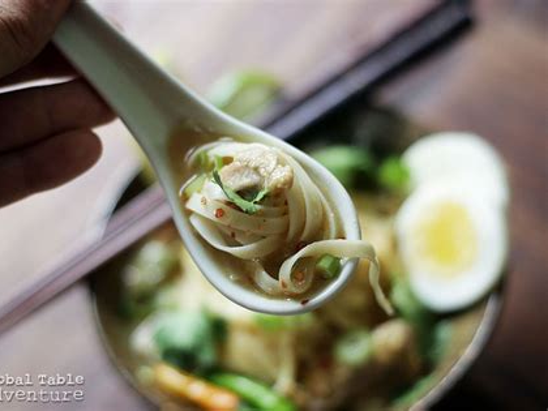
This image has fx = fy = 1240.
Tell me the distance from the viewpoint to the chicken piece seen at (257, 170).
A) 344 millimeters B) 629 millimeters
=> A
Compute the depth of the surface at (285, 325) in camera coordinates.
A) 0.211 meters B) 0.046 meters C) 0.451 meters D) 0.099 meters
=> C
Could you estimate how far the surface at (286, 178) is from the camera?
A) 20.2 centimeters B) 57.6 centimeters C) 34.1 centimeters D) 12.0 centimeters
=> C
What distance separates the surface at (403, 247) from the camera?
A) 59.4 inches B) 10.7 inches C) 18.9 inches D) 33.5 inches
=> C
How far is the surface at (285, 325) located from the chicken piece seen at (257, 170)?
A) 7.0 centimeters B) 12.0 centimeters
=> B
